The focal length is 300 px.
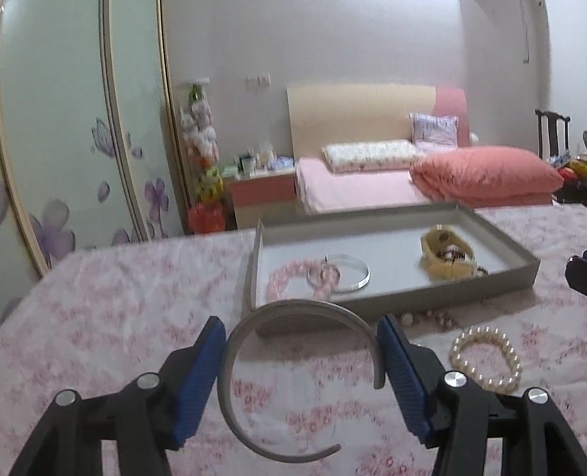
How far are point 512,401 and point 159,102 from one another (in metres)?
2.262

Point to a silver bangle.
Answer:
(353, 273)

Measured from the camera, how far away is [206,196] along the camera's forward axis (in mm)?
2107

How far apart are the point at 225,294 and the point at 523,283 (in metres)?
0.347

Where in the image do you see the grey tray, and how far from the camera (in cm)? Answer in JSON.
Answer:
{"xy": [520, 254], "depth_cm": 29.6}

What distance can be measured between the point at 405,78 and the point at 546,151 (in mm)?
1386

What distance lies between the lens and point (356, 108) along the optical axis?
2.052 meters

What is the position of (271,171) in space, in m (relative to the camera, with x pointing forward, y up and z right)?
(1.998, 0.446, -0.146)

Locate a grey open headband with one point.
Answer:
(240,434)

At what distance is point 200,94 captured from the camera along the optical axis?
1870 millimetres

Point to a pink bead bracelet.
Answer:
[284, 277]

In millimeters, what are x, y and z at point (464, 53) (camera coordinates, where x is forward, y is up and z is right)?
(1907, 1584, 1430)

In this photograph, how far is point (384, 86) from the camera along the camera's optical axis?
199.1 centimetres

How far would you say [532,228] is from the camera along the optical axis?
0.403 meters

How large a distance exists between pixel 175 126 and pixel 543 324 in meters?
2.386

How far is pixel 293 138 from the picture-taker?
2123 mm

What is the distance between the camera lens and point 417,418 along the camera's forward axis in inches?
2.44

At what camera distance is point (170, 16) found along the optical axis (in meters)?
1.701

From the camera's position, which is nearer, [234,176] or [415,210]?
[415,210]

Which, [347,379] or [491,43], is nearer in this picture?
[347,379]

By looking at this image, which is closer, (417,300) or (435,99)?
(417,300)
